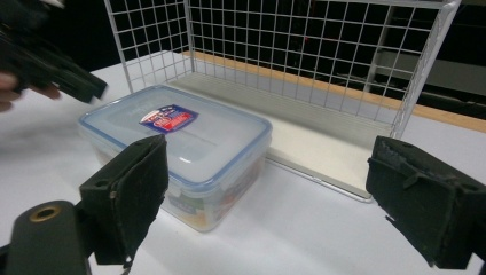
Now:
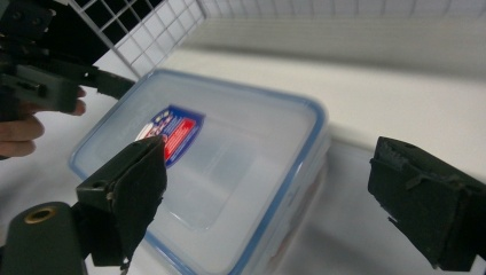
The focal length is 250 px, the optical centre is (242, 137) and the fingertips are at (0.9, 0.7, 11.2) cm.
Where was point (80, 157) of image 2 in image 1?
[91, 118]
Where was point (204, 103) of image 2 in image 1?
[198, 108]
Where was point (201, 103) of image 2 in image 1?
[196, 108]
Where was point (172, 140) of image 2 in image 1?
[175, 120]
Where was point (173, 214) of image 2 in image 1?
[171, 155]
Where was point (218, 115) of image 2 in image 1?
[207, 115]
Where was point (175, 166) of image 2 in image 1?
[176, 133]
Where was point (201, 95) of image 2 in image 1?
[196, 104]
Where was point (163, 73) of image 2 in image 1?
[166, 89]
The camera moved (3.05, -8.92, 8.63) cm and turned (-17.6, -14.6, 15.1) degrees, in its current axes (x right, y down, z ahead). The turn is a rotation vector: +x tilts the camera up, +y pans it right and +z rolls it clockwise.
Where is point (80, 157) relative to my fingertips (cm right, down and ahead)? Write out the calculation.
In image 1: (91, 118)
Lens distortion: small
With the camera's turn undone = (91, 118) rotated by (17.6, 14.6, -15.1) degrees = (153, 75)
Parallax in y = 75 - 157 = -82 px
Pixels from centre = 75 - 137 = -62 px
Depth = (focal length * move down - pixels from centre * move ahead) / parallax = (250 * (-8.92) - (-62) * 8.63) / (-82) = (-2230 - (-535.06)) / (-82) = -1694.94 / (-82) = 20.7 cm
Right of the camera = (x - centre x) * depth / focal length = (80 - 242) * 20.7 / 250 = -13.4 cm
Down from the camera = (y - centre y) * depth / focal length = (157 - 137) * 20.7 / 250 = 1.7 cm
From the fingertips = (right, down, depth) - fingertips = (-13.4, 1.7, 20.7) - (0.9, 0.7, 11.2) = (-14.3, 1.0, 9.5) cm
Between the fingers? no
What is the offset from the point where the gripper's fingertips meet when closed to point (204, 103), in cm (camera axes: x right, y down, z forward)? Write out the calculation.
In image 1: (198, 108)
Lens distortion: small
With the camera's turn undone = (198, 108) rotated by (17.6, 14.6, -15.1) degrees = (244, 31)
Parallax in y = 31 - 103 = -72 px
Pixels from centre = 31 - 137 = -106 px
Depth = (focal length * move down - pixels from centre * move ahead) / parallax = (250 * (-8.92) - (-106) * 8.63) / (-72) = (-2230 - (-914.78)) / (-72) = -1315.22 / (-72) = 18.3 cm
Right of the camera = (x - centre x) * depth / focal length = (204 - 242) * 18.3 / 250 = -2.8 cm
Down from the camera = (y - centre y) * depth / focal length = (103 - 137) * 18.3 / 250 = -2.5 cm
From the fingertips = (right, down, depth) - fingertips = (-2.8, -2.5, 18.3) - (0.9, 0.7, 11.2) = (-3.7, -3.2, 7.1) cm
Between the fingers? no
